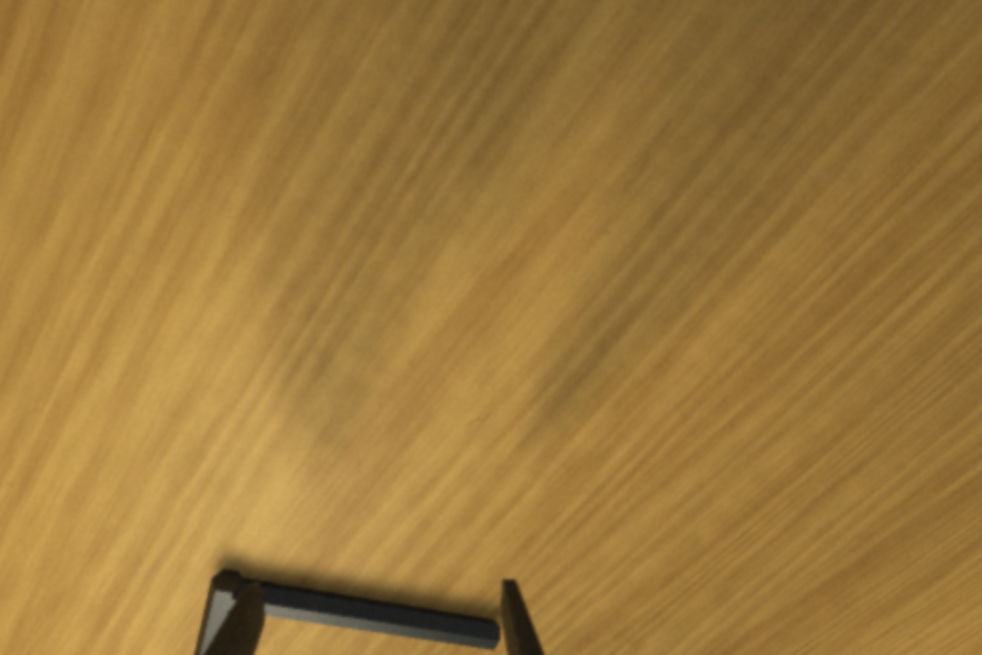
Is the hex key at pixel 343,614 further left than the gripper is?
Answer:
Yes
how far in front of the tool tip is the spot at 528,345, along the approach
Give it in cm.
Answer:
Roughly 3cm
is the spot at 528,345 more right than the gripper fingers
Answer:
Yes
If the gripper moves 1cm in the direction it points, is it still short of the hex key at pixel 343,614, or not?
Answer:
Yes
